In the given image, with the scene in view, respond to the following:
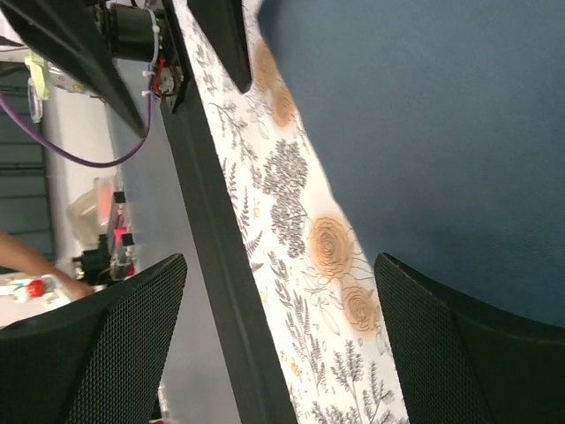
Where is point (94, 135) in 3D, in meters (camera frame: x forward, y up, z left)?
(2.354, 0.549, 1.286)

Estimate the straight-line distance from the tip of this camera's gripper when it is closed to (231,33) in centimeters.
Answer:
12.1

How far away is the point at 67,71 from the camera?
0.560ft

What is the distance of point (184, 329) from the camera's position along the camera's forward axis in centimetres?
51.4

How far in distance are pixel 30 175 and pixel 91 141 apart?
423 millimetres

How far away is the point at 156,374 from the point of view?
4.59 inches

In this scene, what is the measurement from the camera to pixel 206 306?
0.422 metres

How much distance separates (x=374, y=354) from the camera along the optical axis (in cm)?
19.7

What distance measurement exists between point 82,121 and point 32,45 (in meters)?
2.580

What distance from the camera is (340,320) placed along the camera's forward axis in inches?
8.61

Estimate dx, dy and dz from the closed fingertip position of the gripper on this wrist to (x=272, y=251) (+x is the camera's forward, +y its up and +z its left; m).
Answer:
(0.130, -0.009, 0.007)

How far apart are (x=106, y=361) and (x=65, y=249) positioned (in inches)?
93.20

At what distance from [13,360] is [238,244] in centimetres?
27.3

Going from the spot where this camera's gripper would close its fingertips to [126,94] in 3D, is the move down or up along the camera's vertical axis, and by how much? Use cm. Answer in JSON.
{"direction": "up", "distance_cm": 7.7}

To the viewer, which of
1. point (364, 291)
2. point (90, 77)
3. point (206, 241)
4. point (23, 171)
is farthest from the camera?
point (23, 171)

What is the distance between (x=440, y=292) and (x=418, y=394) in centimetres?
3.2

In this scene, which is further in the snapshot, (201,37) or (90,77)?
(201,37)

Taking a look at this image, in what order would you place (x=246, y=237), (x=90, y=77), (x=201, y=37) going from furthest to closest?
(x=201, y=37) → (x=246, y=237) → (x=90, y=77)

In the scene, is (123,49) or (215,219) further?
(123,49)

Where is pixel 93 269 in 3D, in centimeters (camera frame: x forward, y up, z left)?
(101.0, -15.8, 55.7)

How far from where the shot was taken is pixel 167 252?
1.789 feet

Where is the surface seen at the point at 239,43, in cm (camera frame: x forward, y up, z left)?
(18.2, 9.1, 2.3)

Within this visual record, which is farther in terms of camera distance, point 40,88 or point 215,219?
point 40,88

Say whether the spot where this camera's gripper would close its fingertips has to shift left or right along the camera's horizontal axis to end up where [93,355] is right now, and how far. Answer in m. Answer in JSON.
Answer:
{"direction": "left", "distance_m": 0.042}

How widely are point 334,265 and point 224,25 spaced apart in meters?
0.150

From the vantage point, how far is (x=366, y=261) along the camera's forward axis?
0.193 m

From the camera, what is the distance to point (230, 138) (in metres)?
0.319
